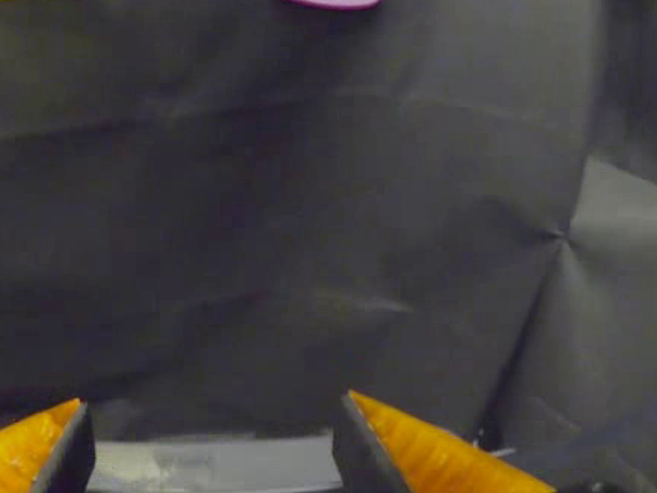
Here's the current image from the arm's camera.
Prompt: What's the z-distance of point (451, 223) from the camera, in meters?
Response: 0.629 m.

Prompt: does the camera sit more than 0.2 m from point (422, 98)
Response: Yes.

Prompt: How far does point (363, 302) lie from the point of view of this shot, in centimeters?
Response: 71.5 cm.

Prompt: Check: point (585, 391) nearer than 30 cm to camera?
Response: No.

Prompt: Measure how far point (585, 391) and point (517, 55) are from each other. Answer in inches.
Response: 19.3 in.

